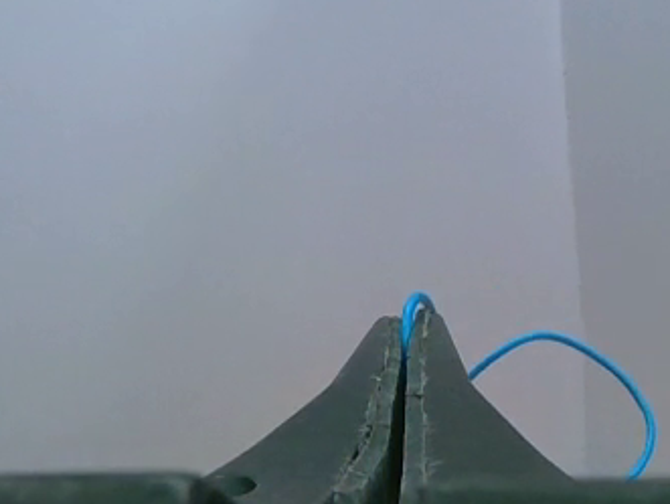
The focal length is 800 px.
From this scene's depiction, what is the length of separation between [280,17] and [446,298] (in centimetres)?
36.3

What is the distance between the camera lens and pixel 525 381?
3.267 ft

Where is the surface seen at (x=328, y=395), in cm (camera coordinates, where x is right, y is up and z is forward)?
(-0.1, -1.8, 10.2)

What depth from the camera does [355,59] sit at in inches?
32.61

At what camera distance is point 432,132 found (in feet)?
2.875

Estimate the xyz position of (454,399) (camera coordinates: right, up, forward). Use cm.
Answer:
(1.5, -1.8, 9.9)

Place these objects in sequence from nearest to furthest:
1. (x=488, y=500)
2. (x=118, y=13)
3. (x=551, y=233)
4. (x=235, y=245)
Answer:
(x=488, y=500)
(x=118, y=13)
(x=235, y=245)
(x=551, y=233)

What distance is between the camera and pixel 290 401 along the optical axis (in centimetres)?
87.2

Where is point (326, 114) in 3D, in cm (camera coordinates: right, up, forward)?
(-0.7, 14.2, 82.8)

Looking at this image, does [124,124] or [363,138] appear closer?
[124,124]

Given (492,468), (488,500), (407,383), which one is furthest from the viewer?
(407,383)

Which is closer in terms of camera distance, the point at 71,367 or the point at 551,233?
the point at 71,367

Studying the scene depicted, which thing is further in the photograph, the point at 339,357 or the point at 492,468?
the point at 339,357

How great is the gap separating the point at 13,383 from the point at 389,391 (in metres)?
0.728

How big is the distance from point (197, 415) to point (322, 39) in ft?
1.315

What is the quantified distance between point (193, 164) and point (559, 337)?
19.39 inches

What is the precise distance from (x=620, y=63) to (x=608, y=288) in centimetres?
27.2

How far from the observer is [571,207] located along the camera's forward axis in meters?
0.973

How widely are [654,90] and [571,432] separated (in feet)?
1.559

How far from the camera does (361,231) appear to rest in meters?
0.867

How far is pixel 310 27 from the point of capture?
31.67 inches

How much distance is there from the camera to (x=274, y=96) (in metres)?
0.803

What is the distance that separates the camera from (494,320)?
0.957 m
